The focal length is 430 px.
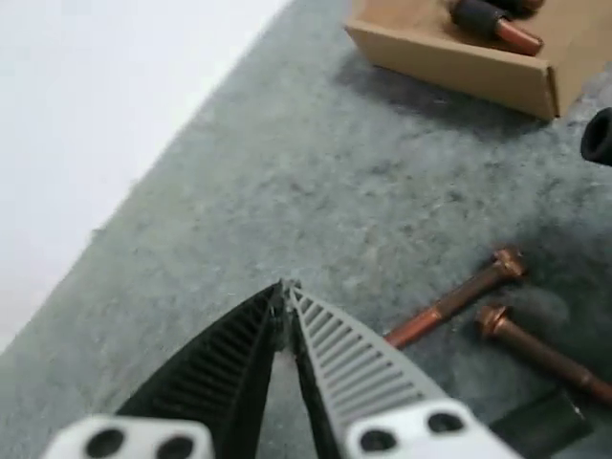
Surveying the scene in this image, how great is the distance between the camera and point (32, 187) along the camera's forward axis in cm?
38.5

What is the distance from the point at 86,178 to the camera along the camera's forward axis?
410mm

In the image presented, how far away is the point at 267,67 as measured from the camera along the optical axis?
35.9 centimetres

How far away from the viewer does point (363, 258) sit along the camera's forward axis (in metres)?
0.226

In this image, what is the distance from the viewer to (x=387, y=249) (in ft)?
0.723

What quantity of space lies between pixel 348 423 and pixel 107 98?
39.3cm

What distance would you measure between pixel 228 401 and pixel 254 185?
225mm

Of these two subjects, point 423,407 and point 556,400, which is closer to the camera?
point 423,407

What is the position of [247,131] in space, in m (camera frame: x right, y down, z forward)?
(-0.045, -0.078, 0.333)

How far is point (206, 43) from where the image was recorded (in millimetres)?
418

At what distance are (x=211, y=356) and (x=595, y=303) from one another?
147 millimetres

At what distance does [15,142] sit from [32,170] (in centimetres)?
2.8

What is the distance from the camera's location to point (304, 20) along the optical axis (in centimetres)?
36.2

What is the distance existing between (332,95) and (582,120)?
155mm

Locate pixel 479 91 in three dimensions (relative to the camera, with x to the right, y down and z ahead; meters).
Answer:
(0.093, -0.075, 0.231)

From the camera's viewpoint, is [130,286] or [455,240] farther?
[130,286]

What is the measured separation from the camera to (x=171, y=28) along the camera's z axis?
39.5 centimetres

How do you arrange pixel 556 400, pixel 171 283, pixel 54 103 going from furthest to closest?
pixel 54 103, pixel 171 283, pixel 556 400

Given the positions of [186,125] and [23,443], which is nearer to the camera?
[23,443]

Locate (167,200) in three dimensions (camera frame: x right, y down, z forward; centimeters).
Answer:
(-11.1, -2.6, 34.8)

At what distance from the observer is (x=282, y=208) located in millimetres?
274

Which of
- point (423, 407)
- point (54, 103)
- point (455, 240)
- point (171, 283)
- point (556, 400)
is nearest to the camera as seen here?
point (423, 407)

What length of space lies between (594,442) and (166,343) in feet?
0.747
